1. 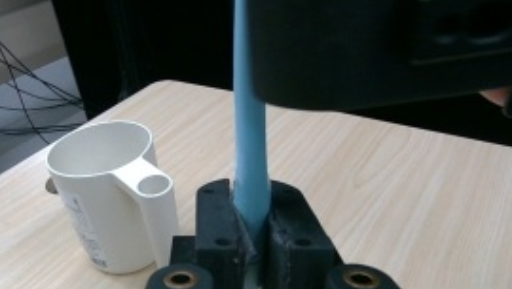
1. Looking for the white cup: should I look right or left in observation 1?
Left.
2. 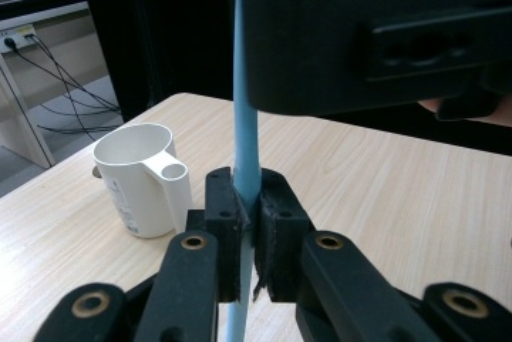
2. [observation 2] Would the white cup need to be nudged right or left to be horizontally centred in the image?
Right.
